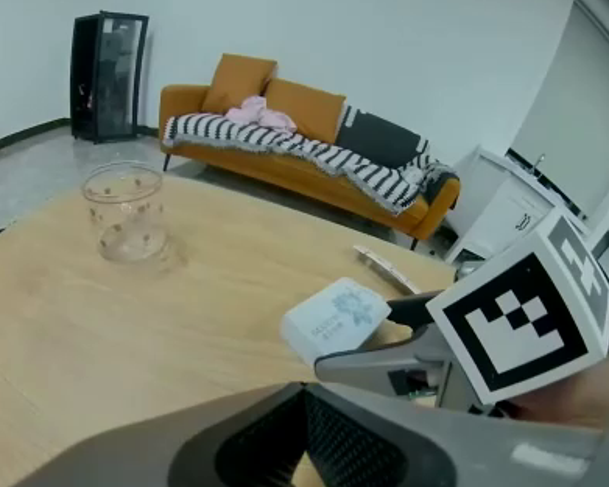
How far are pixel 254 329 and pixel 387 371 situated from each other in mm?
134

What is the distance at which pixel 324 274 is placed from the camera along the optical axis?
321 mm

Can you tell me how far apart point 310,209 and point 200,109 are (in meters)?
0.98

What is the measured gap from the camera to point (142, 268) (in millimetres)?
235

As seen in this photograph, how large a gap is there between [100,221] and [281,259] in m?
0.22

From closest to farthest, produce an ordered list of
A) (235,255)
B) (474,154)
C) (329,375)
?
(329,375) → (235,255) → (474,154)

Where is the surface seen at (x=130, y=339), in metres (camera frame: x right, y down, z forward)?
(-0.157, 0.083, 0.169)

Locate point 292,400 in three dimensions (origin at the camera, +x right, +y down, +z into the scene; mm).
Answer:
(-5, 66, 86)

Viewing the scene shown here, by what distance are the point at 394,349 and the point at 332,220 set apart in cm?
134.9

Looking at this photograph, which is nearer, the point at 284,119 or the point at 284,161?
the point at 284,161

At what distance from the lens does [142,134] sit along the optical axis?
1863 millimetres

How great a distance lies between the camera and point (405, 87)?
4.630ft

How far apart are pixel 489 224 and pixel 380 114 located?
105.3 centimetres

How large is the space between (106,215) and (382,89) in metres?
1.78

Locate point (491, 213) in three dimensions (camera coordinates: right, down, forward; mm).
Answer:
(1194, -215, 1285)

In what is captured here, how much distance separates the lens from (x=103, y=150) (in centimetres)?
147.0

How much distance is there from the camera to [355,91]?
4.880ft

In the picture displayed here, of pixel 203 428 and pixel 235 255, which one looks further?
pixel 235 255

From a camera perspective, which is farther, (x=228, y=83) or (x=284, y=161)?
(x=228, y=83)

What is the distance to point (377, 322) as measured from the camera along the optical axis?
230mm

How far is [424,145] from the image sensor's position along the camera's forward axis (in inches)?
60.65

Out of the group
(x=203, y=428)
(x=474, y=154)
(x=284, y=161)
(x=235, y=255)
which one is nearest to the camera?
(x=203, y=428)

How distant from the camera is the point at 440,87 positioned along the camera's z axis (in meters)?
1.36
